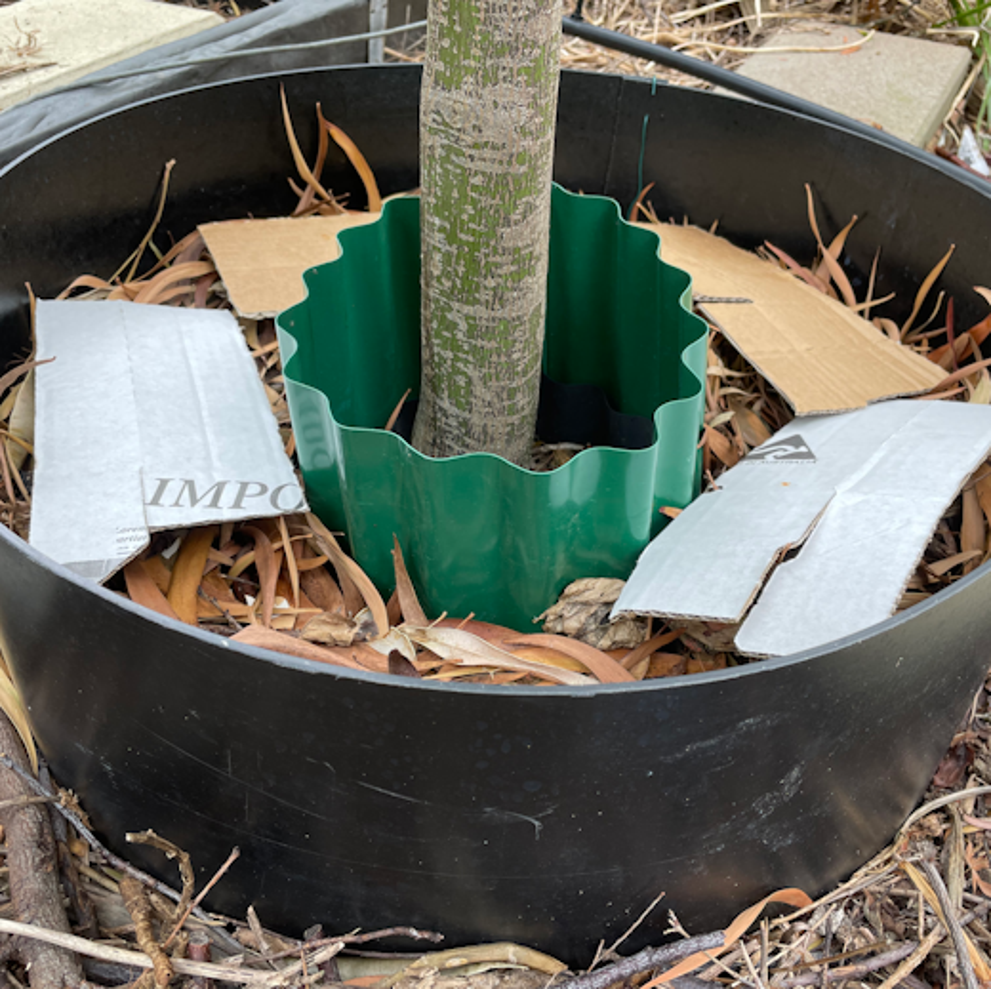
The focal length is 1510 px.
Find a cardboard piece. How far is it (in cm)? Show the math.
Location: (793, 330)
Endpoints: (648, 223), (923, 391)
Size in the image = √((923 - 648)² + (391 - 223)²) = 322 px
Actual size ≈ 23.5 cm
Depth = focal length × actual size / size in the image = 1510 × 23.5 / 322 = 110.2 cm
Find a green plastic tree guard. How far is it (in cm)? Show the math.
Location: (488, 496)
Endpoints: (298, 443), (702, 393)
Size in the image = √((702 - 298)² + (443 - 393)²) = 407 px
Actual size ≈ 26.0 cm
Depth = focal length × actual size / size in the image = 1510 × 26.0 / 407 = 96.5 cm
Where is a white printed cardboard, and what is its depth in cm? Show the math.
Location: (147, 431)
Endpoints: (82, 576), (201, 311)
Size in the image = √((201 - 82)² + (576 - 311)²) = 290 px
Actual size ≈ 19.2 cm
Depth = focal length × actual size / size in the image = 1510 × 19.2 / 290 = 100.0 cm
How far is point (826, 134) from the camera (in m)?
1.14
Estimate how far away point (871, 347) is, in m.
1.09
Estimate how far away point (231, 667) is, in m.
0.76
